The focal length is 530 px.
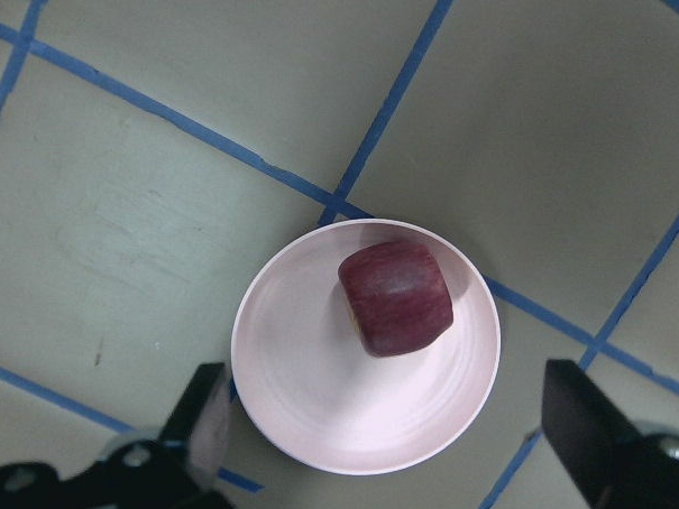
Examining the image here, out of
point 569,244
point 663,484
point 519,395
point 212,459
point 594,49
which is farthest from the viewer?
point 519,395

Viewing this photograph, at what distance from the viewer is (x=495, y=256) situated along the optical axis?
0.401 meters

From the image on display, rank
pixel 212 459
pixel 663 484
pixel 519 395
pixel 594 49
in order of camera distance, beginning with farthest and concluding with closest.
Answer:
pixel 519 395
pixel 594 49
pixel 212 459
pixel 663 484

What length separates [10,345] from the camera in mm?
404

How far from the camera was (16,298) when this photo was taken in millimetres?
396

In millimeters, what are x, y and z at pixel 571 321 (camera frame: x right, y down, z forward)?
(185, 53, 416)

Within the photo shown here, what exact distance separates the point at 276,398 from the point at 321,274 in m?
0.105

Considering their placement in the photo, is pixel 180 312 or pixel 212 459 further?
pixel 180 312

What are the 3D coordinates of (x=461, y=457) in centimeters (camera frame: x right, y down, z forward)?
(10.3, 17.1, 44.1)

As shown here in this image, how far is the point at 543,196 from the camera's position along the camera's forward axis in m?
0.391

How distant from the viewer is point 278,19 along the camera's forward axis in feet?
1.172

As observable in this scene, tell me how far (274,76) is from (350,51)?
0.056 m

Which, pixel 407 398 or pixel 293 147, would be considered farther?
pixel 407 398

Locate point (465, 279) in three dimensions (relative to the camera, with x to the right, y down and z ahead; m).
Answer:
(0.092, 0.018, 0.382)

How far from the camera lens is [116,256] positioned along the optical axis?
39.1 cm

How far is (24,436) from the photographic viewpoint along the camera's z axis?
0.421 meters

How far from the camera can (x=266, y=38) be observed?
0.360 meters

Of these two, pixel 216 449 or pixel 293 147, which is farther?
pixel 293 147

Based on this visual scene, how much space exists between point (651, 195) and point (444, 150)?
163 mm

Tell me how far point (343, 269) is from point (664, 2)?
29.3cm

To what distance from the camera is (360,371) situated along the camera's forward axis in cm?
41.4

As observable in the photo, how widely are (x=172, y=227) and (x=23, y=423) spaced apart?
0.203 metres

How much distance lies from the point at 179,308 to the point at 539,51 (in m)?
0.324
